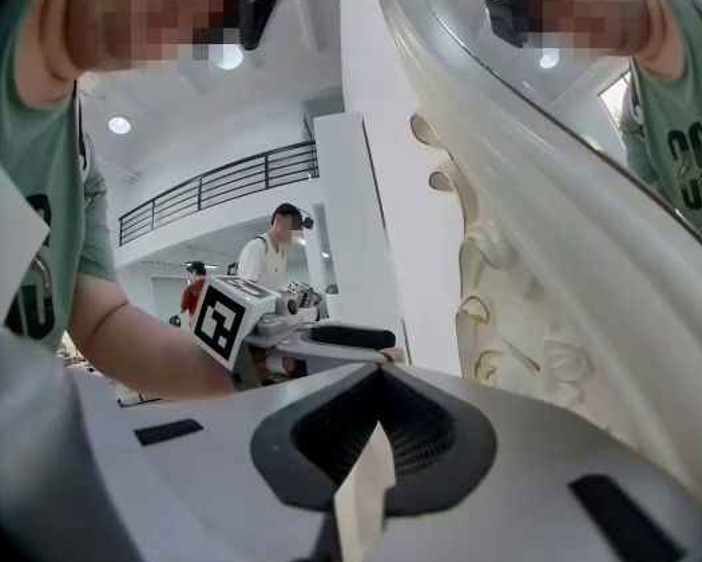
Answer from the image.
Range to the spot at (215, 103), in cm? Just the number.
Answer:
319.2
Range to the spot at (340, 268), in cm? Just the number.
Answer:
86.3
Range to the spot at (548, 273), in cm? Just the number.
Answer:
6.5
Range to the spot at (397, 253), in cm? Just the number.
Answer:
69.9
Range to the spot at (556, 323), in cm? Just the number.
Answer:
6.8
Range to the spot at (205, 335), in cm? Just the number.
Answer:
17.5
